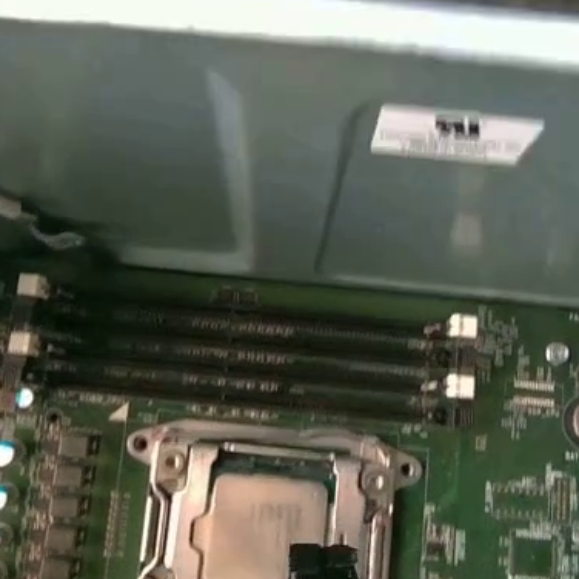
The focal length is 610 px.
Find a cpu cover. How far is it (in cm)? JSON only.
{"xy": [167, 505], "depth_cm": 20.6}
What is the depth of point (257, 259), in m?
0.207
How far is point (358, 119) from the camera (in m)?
0.115
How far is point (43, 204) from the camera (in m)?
0.184
